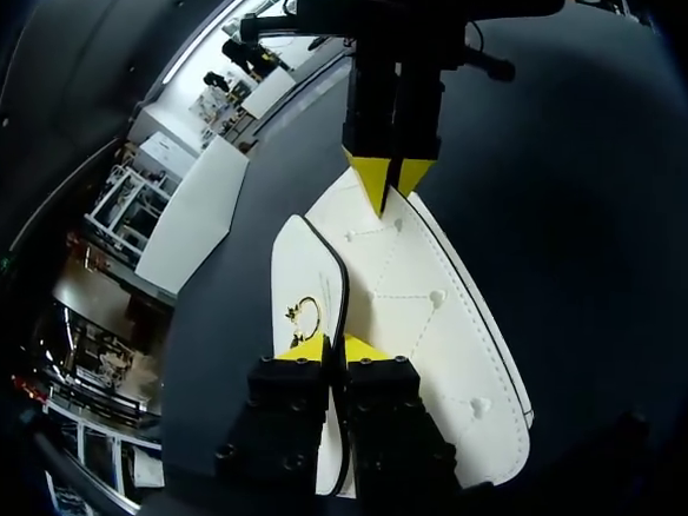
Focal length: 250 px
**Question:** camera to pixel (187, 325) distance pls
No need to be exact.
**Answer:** 43 centimetres

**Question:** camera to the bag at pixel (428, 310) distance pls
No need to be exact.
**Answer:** 11 centimetres

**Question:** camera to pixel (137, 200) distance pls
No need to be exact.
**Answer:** 312 centimetres

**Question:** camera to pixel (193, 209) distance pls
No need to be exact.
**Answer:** 44 centimetres

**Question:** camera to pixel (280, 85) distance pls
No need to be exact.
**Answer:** 117 centimetres

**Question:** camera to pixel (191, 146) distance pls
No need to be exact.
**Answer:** 430 centimetres

